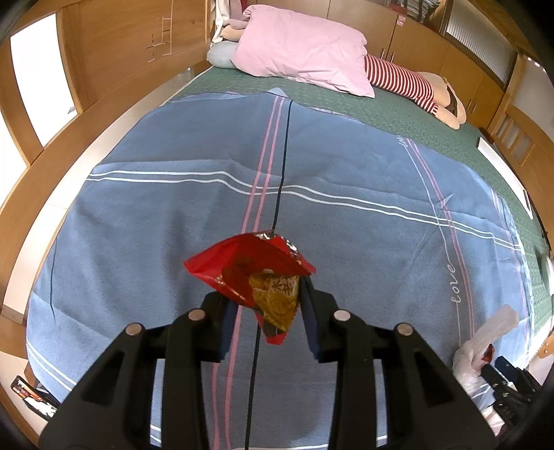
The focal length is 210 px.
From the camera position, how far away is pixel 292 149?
0.342 m

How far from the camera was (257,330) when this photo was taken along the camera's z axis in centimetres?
18.3

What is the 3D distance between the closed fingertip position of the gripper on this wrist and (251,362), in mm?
101

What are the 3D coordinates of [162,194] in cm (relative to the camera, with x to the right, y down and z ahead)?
(-14.2, -3.7, 25.9)

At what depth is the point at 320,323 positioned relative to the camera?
2.72 inches

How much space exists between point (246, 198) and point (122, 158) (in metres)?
0.250

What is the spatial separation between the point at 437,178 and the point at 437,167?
2.29 inches

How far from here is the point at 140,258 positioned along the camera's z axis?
207 mm

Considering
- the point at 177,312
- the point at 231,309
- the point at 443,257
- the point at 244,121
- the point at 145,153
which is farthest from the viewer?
the point at 244,121

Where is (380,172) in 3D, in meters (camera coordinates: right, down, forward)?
(0.200, -0.090, 0.337)

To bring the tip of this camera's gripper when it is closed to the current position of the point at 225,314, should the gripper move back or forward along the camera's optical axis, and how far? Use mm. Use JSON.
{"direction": "back", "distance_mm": 55}

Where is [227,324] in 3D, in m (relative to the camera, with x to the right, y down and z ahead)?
(-0.016, 0.039, 0.074)

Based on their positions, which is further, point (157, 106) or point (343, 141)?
point (157, 106)

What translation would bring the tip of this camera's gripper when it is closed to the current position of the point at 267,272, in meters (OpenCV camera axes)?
(0.000, -0.013, -0.040)

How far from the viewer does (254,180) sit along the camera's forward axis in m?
0.288

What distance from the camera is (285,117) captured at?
1.310 ft

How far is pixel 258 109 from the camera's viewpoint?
399mm

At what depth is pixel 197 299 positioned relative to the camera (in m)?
0.191

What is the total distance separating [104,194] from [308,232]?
30.5 cm

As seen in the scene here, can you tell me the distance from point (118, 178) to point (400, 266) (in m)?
0.431

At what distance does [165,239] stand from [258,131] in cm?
24.9

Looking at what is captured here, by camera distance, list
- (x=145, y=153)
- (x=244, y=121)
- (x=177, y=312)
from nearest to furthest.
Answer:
1. (x=177, y=312)
2. (x=145, y=153)
3. (x=244, y=121)

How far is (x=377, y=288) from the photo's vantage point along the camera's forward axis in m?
0.216

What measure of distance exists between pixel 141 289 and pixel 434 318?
35.3 centimetres

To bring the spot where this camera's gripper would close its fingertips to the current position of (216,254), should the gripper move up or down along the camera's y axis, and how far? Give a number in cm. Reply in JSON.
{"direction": "up", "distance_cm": 2.2}

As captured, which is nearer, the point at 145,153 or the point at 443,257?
the point at 443,257

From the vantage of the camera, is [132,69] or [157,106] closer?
[132,69]
